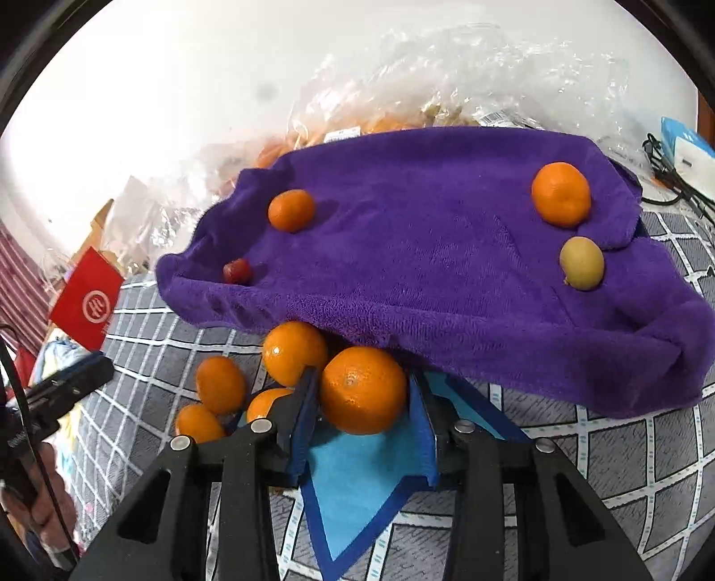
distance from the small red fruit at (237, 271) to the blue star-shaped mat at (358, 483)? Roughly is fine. around 7 in
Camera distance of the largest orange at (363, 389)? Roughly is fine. around 4 in
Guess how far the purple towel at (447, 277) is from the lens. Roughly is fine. around 6 in
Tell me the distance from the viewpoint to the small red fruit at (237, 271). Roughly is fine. around 8 in
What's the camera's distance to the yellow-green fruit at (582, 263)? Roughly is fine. around 4 in
